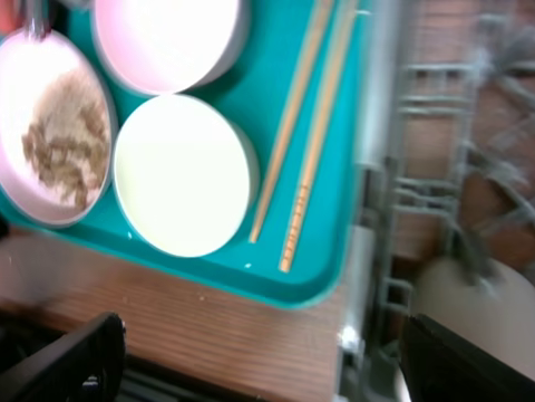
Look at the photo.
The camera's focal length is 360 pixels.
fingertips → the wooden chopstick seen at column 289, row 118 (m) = 0.20
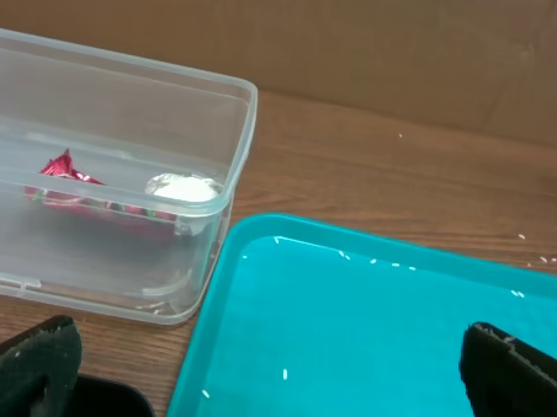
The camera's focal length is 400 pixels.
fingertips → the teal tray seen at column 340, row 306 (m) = 0.22
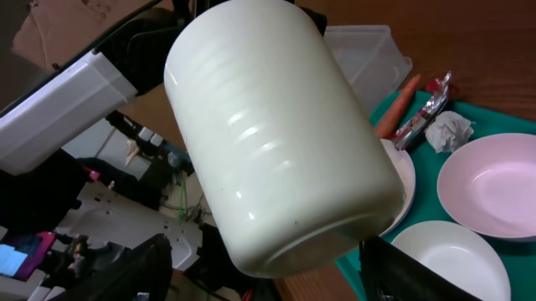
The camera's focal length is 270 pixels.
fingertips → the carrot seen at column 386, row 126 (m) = 0.43
